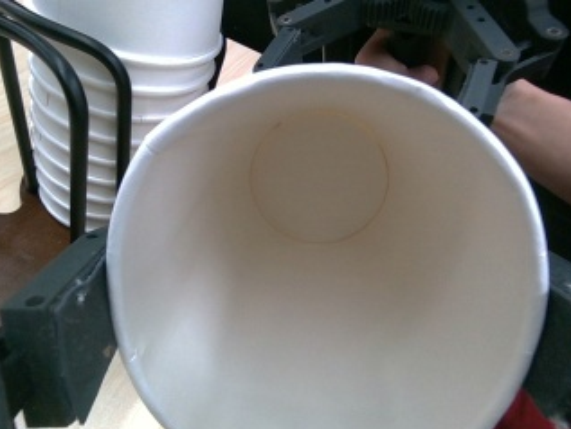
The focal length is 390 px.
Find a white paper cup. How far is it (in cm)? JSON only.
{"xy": [328, 246], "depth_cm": 14.7}
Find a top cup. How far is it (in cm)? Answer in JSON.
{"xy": [168, 29], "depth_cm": 16.0}
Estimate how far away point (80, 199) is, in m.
0.17
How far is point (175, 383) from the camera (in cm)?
8.1
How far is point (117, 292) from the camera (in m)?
0.07
